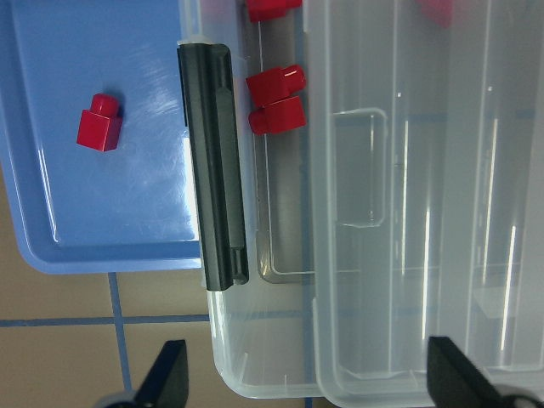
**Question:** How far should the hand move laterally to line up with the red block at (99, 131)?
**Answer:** 19.3 centimetres left

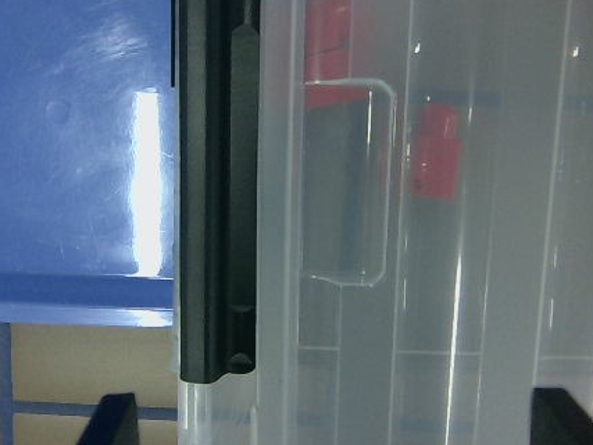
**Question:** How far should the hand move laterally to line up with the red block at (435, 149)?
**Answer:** 8.5 centimetres right

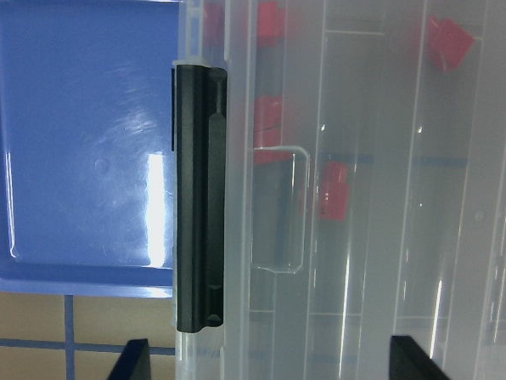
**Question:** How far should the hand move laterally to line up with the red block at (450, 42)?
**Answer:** 19.5 centimetres right

